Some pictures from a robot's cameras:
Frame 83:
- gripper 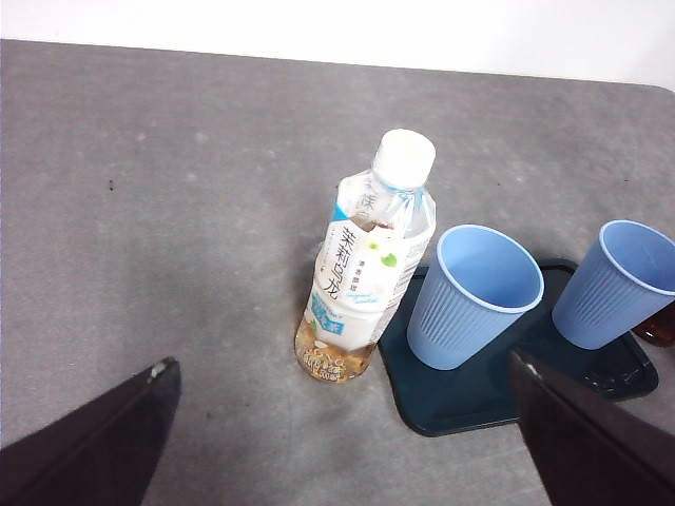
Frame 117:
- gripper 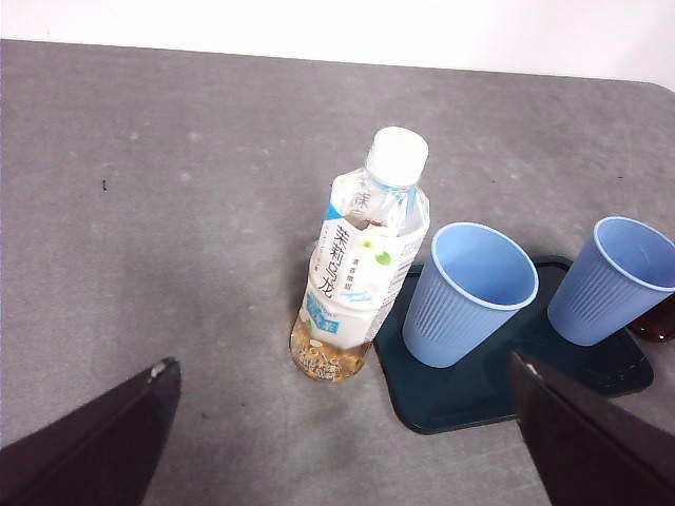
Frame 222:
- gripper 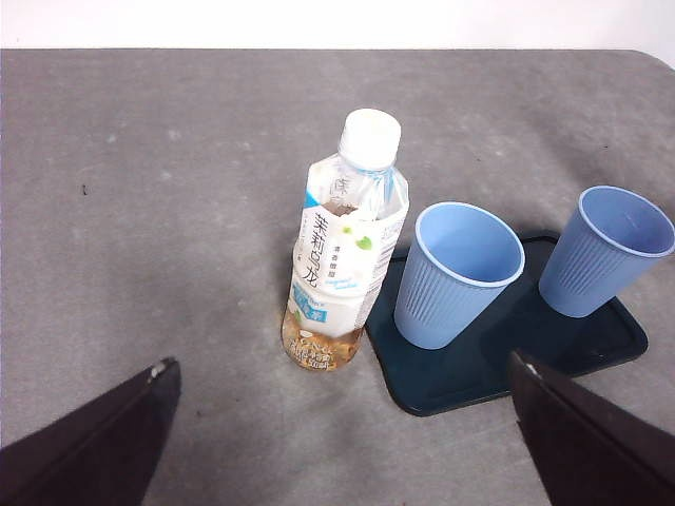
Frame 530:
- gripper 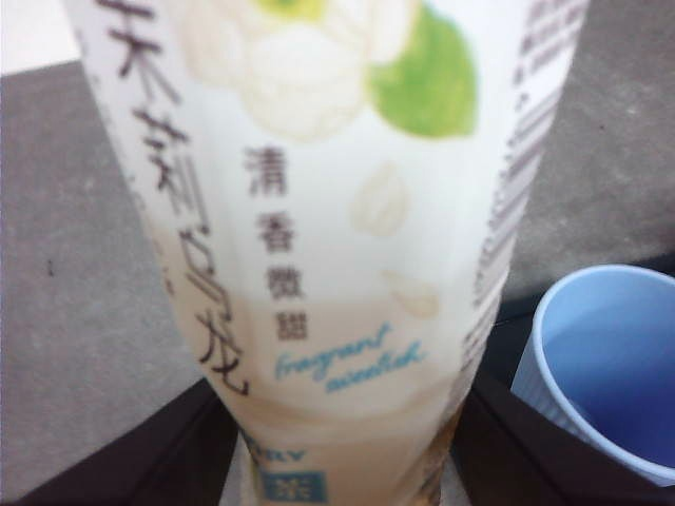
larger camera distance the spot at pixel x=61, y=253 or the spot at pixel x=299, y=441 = spot at pixel x=61, y=253
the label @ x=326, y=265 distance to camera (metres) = 0.056
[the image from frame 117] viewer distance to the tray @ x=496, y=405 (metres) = 0.396
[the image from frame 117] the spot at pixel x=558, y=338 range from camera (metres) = 0.461
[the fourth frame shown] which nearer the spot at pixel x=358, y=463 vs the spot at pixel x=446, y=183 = spot at pixel x=446, y=183
